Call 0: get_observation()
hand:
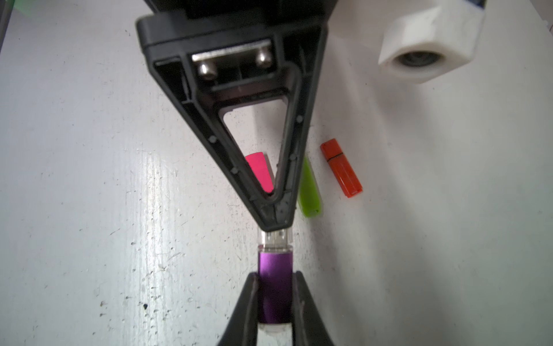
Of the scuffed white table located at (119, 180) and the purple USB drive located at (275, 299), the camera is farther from the scuffed white table.
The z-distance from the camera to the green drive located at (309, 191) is 17.7cm.
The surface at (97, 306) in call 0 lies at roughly 14.6cm from the camera.
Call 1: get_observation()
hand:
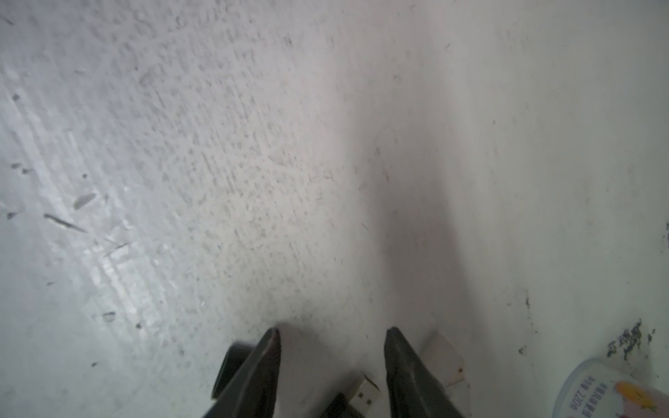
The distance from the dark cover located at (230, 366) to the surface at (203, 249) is 4.4cm.
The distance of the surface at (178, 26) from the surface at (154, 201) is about 5.7cm.
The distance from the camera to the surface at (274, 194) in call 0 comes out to 8.9cm.
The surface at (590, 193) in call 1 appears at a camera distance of 16.0cm.
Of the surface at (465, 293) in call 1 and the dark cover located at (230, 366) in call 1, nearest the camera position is the dark cover located at (230, 366) in call 1.
